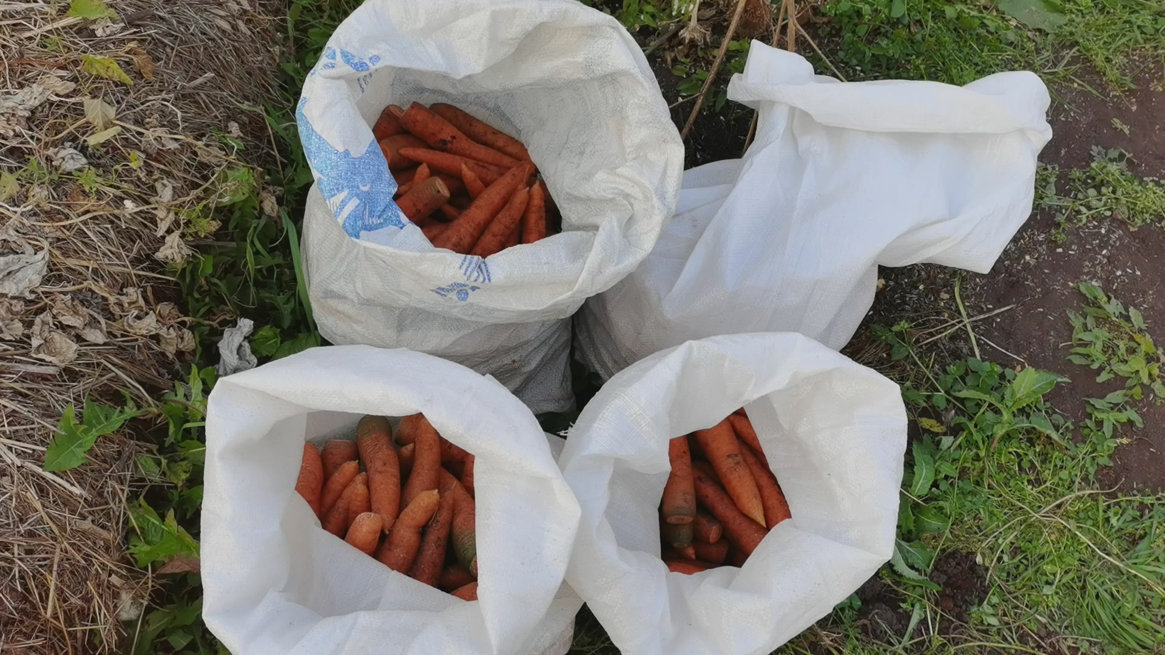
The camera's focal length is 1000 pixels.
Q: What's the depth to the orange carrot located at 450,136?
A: about 1.41 m
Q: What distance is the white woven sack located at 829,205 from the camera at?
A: about 1.34 m
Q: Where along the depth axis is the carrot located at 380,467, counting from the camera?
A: about 1.27 m
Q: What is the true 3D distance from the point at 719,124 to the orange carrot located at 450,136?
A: about 0.50 m
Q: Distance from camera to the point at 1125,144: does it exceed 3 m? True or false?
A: false
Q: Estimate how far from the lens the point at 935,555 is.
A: about 1.42 m
